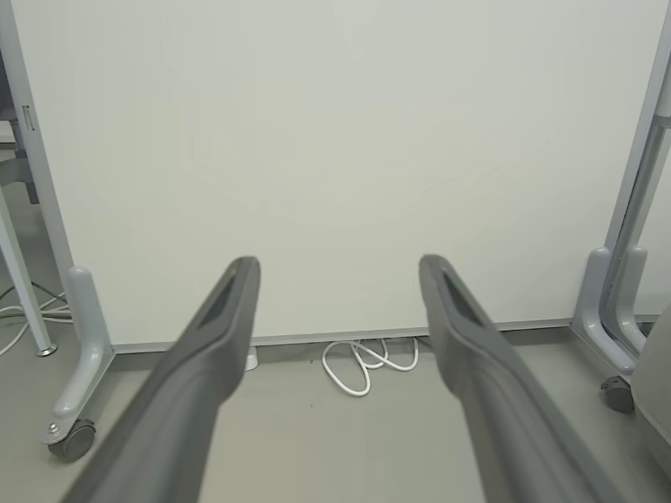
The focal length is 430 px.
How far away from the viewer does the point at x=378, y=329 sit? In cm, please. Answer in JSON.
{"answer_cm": 84.3}
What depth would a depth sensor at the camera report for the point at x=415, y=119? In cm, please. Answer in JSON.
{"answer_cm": 66.5}
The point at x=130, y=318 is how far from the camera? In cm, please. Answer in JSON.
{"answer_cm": 79.3}
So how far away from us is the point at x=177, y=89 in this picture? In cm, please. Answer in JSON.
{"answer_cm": 62.4}
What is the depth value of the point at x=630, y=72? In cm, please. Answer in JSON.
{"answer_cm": 65.3}
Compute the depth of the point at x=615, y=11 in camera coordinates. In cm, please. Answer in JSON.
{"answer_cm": 61.0}
